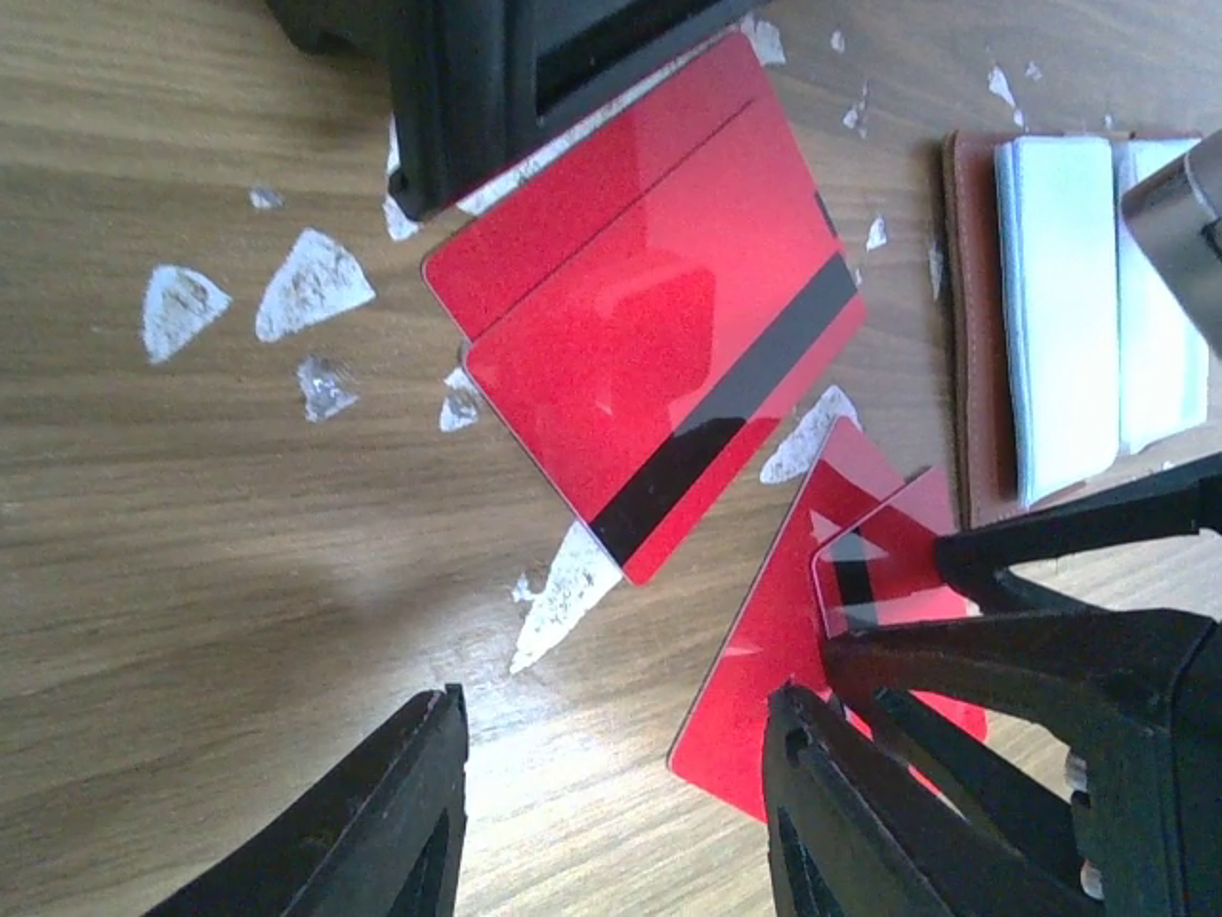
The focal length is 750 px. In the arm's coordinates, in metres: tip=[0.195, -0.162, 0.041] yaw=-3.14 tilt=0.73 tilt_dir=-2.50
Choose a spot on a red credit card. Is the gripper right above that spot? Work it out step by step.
Red credit card: at (652, 342)
Where the gripper would land: (494, 670)
Error right in the picture ≈ 0.032 m
Error up in the picture ≈ 0.056 m
Picture right, in the arm's axes = (cos(yaw), sin(yaw)) = (cos(-3.14), sin(-3.14)) = (-1.000, -0.002)
Picture up, in the arm's axes = (-sin(yaw), cos(yaw)) = (0.002, -1.000)
Move = error right × picture right + error up × picture up = 0.032 × (-1.000, -0.002) + 0.056 × (0.002, -1.000) = (-0.032, -0.056) m
New position = tip + move = (0.195, -0.162) + (-0.032, -0.056) = (0.163, -0.218) m
Length of the move = √((-0.032)² + (-0.056)²) = 0.064 m
Lined up (within 0.02 m)? 0.064 ≥ 0.02, so no
